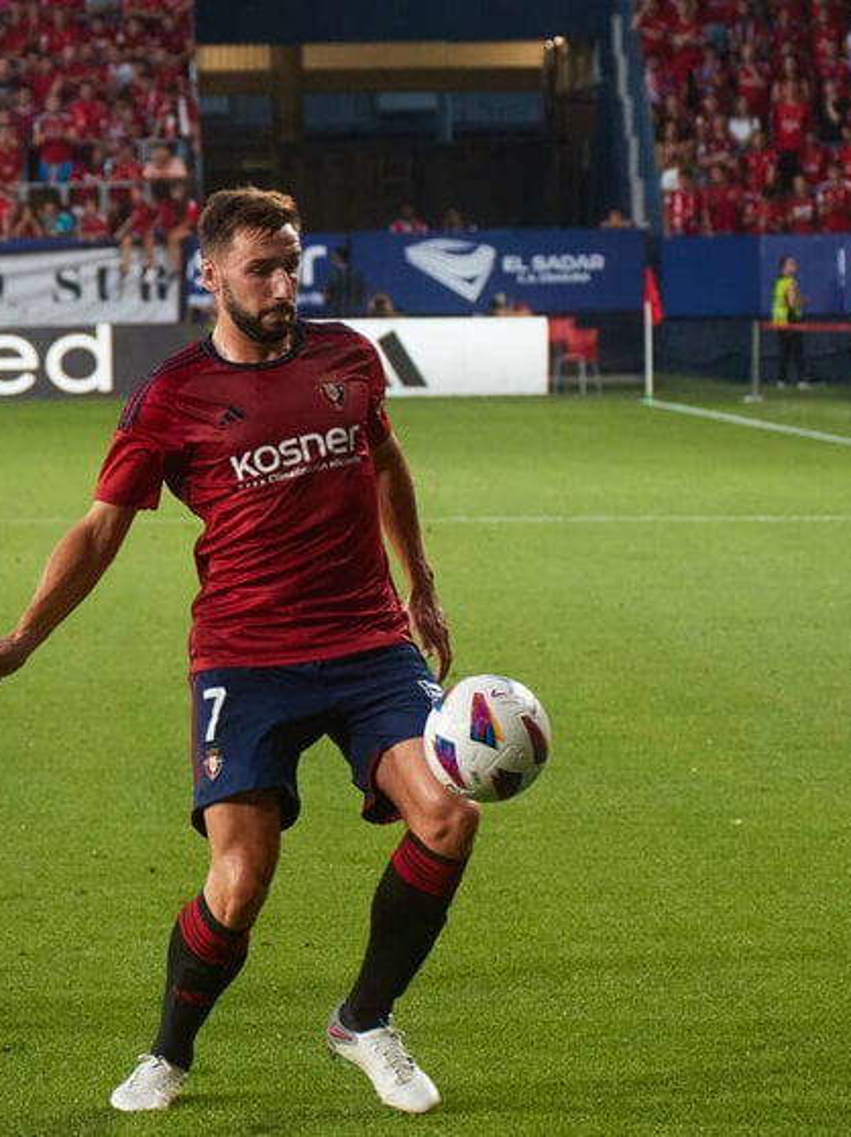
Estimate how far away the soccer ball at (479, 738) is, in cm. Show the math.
Edges: (486, 674), (486, 803)
True size ≈ 28.0 cm
Size in the image = 803 - 674 = 129 px
Focal length ≈ 2460 px
Depth = focal length · true size / size in the image = 2460 · 28.0 / 129 = 534.0 cm
